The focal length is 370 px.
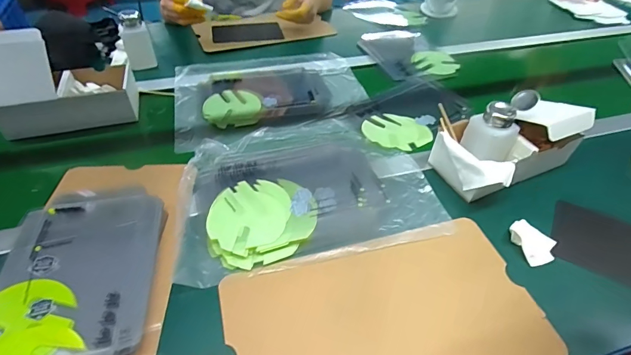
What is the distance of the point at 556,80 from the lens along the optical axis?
2.592ft

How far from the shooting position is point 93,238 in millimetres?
437

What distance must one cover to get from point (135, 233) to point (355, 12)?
0.85 meters

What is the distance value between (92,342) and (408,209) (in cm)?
39.2

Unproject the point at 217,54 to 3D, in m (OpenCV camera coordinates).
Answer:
(-0.229, -0.288, 0.855)

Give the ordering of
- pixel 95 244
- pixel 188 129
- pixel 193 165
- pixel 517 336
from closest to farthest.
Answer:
pixel 517 336 < pixel 95 244 < pixel 193 165 < pixel 188 129

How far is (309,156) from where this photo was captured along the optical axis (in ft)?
1.88

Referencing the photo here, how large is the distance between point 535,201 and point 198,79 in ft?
2.13

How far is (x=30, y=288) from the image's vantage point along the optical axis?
38.7 centimetres

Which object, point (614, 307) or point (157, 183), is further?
point (157, 183)

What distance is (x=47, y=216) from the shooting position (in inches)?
18.04

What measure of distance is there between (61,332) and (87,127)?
0.41 meters

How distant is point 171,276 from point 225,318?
0.08 m

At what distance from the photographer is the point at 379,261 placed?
444 mm

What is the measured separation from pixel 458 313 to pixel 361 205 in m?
0.17

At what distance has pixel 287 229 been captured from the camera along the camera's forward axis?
461 mm

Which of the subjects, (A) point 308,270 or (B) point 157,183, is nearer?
(A) point 308,270

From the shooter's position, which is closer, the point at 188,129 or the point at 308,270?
the point at 308,270

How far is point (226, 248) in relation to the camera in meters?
0.44

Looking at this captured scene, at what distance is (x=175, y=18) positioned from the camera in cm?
79.5

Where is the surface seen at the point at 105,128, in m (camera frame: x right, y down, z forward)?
(-0.377, -0.087, 0.658)

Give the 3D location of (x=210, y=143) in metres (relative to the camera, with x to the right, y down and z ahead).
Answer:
(-0.159, -0.051, 0.552)

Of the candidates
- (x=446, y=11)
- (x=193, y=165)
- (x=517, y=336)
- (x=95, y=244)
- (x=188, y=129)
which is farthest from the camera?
(x=446, y=11)
